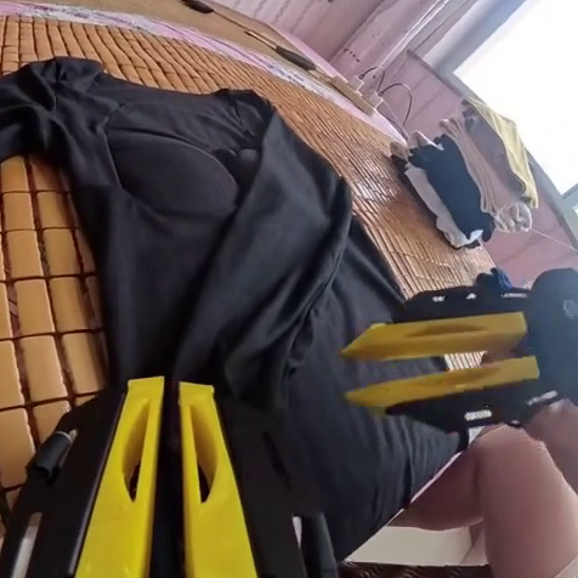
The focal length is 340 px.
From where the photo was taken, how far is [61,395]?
0.466ft

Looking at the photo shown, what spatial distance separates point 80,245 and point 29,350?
8.5cm

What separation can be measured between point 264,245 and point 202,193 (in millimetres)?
71

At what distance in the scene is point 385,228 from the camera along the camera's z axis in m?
0.577

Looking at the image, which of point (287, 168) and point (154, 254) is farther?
point (287, 168)

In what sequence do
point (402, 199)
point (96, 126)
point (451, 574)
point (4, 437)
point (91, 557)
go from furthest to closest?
point (402, 199), point (451, 574), point (96, 126), point (4, 437), point (91, 557)

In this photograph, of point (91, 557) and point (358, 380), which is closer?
point (91, 557)

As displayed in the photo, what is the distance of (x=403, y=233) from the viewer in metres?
0.631

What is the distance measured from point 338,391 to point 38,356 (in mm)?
227

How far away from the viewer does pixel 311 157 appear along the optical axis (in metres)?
0.499

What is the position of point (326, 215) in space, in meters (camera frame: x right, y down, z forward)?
(0.047, -0.089, 0.426)

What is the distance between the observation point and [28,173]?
0.209 metres

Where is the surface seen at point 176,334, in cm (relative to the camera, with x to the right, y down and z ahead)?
(-7.2, 2.8, 21.1)

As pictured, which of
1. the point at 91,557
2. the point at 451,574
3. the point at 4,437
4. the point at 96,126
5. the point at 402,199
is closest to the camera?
the point at 91,557

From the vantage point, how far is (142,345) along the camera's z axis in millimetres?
191

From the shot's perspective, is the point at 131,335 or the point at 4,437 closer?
the point at 4,437

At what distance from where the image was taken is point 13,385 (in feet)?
0.419

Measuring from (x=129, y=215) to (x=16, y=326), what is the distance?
121 mm

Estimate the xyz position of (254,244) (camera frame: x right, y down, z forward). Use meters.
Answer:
(-0.029, -0.039, 0.306)

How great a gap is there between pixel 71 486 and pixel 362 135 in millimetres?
1022

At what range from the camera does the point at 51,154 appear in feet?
0.753

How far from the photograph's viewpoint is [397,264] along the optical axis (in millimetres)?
528

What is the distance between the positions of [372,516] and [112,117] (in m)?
0.443
